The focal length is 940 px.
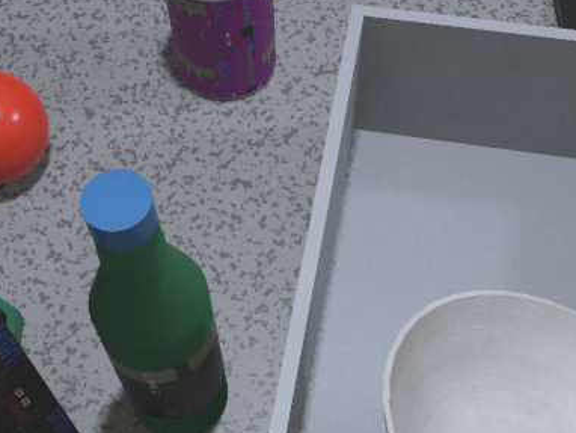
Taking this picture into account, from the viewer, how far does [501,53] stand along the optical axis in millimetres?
585

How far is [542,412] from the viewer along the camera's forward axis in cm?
50.5

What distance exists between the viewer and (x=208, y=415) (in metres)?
0.552

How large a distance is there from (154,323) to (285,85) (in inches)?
12.26

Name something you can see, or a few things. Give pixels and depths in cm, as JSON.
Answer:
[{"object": "bottle", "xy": [153, 311], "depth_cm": 43.1}, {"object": "can", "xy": [220, 6], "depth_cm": 61.0}]

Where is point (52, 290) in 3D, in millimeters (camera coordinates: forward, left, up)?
(619, 157, -49)

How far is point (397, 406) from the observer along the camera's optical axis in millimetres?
452

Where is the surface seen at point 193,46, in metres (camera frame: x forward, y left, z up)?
(0.649, 0.065, 0.117)

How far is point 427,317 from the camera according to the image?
47.3 centimetres

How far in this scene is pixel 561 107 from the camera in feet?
2.031

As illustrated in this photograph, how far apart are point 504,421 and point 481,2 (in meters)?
0.369

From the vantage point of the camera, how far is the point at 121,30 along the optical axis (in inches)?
28.85

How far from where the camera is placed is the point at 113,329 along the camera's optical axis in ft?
1.450
